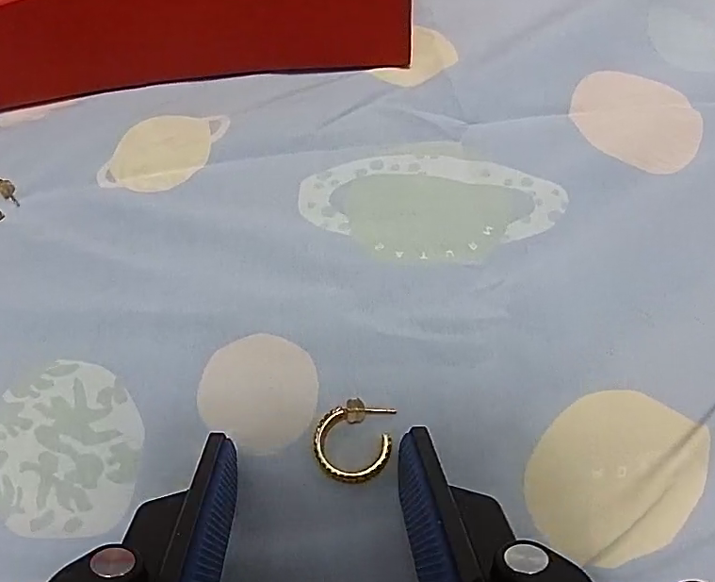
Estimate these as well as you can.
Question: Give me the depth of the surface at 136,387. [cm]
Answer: 13.8 cm

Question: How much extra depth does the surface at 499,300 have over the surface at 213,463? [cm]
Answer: 3.7 cm

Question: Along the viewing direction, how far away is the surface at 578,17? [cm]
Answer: 19.6 cm

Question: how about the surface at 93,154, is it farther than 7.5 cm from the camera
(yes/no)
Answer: yes

